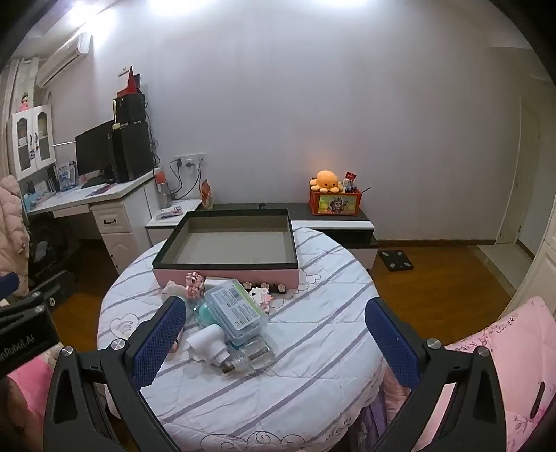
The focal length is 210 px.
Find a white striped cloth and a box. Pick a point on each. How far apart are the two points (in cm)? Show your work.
White striped cloth: at (302, 402), depth ≈ 20.8 cm
Box: at (323, 203), depth ≈ 134.1 cm
Difference across the image ≈ 51.4 cm
Depth difference = 134.1 - 20.8 = 113.3 cm
Distance = sqrt(difference across the image^2 + depth difference^2) = sqrt(51.4^2 + 113.3^2) = 124.4 cm
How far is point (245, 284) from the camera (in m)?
0.377
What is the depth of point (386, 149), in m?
1.342
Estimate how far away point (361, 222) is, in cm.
129.8
